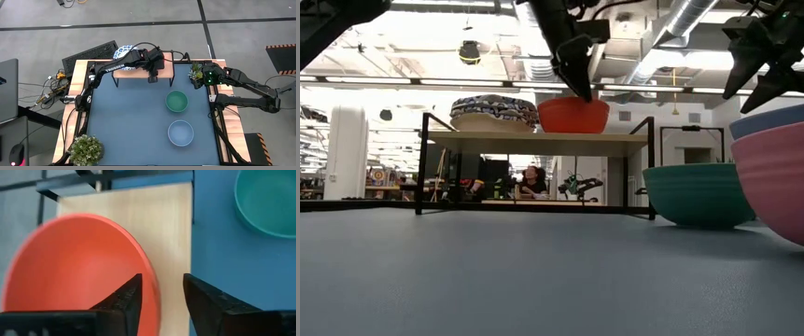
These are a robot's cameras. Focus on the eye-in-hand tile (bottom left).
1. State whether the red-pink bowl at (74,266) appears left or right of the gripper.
It's left for the red-pink bowl at (74,266).
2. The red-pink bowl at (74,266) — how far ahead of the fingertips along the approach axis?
Roughly 53 mm ahead of the tips.
